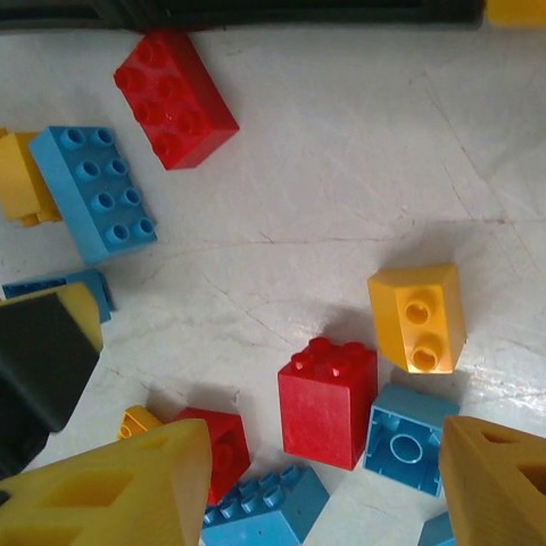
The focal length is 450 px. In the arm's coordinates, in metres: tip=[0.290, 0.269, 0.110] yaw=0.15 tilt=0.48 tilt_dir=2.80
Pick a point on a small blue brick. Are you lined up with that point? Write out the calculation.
Small blue brick: pixel (412, 437)
Spot straight below the gripper: (406, 334)
Offset right in the image ≈ 0.001 m
Offset up in the image ≈ -0.046 m
Image right, in the arm's axes = (cos(yaw), sin(yaw)) = (cos(0.15), sin(0.15)) = (0.989, 0.149)
Image up, in the arm's axes = (-sin(yaw), cos(yaw)) = (-0.149, 0.989)
Move = offset right · image right + offset up · image up = 0.001 · (0.989, 0.149) + (-0.046) · (-0.149, 0.989) = (0.008, -0.045) m
Target = tip + move = (0.290, 0.269) + (0.008, -0.045) = (0.298, 0.224) m
Length of the move = √(0.008² + (-0.045)²) = 0.046 m
Lined up (within 0.02 m)? 0.046 ≥ 0.02, so no
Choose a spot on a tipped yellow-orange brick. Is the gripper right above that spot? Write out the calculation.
Tipped yellow-orange brick: pixel (419, 320)
Spot straight below the gripper: (406, 334)
Offset right in the image ≈ 0.004 m
Offset up in the image ≈ 0.006 m
Image right, in the arm's axes = (cos(yaw), sin(yaw)) = (cos(0.15), sin(0.15)) = (0.989, 0.149)
Image up, in the arm's axes = (-sin(yaw), cos(yaw)) = (-0.149, 0.989)
Move = offset right · image right + offset up · image up = 0.004 · (0.989, 0.149) + 0.006 · (-0.149, 0.989) = (0.003, 0.007) m
Target = tip + move = (0.290, 0.269) + (0.003, 0.007) = (0.293, 0.276) m
Length of the move = √(0.003² + 0.007²) = 0.008 m
Lined up (within 0.02 m)? 0.008 < 0.02, so yes
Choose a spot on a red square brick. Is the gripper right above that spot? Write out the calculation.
Red square brick: pixel (328, 398)
Spot straight below the gripper: (406, 334)
Offset right in the image ≈ -0.030 m
Offset up in the image ≈ -0.030 m
Image right, in the arm's axes = (cos(yaw), sin(yaw)) = (cos(0.15), sin(0.15)) = (0.989, 0.149)
Image up, in the arm's axes = (-sin(yaw), cos(yaw)) = (-0.149, 0.989)
Move = offset right · image right + offset up · image up = -0.030 · (0.989, 0.149) + (-0.030) · (-0.149, 0.989) = (-0.025, -0.034) m
Target = tip + move = (0.290, 0.269) + (-0.025, -0.034) = (0.265, 0.235) m
Length of the move = √((-0.025)² + (-0.034)²) = 0.042 m
Lined up (within 0.02 m)? 0.042 ≥ 0.02, so no
